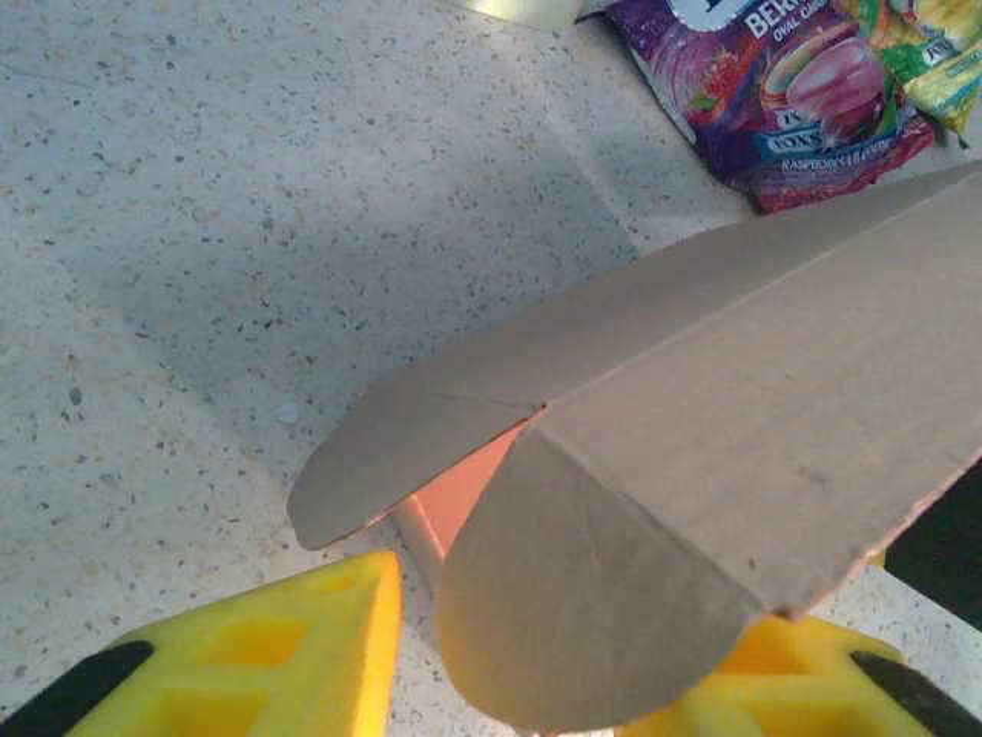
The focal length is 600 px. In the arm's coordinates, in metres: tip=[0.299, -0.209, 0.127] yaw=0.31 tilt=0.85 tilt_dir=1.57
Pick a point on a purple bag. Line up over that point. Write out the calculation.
Purple bag: pixel (797, 92)
Spot straight below the gripper: (499, 587)
Gap right in the image ~ 0.175 m
Gap up in the image ~ 0.220 m
Image right, in the arm's axes = (cos(yaw), sin(yaw)) = (cos(0.31), sin(0.31)) = (0.952, 0.305)
Image up, in the arm's axes = (-sin(yaw), cos(yaw)) = (-0.305, 0.952)
Move = gap right * image right + gap up * image up = 0.175 * (0.952, 0.305) + 0.220 * (-0.305, 0.952) = (0.099, 0.263) m
Goal = tip + move = (0.299, -0.209) + (0.099, 0.263) = (0.398, 0.054) m
Distance to move = sqrt(0.099**2 + 0.263**2) = 0.281 m
Already lined up (within 0.02 m)? 0.281 >= 0.02, so no
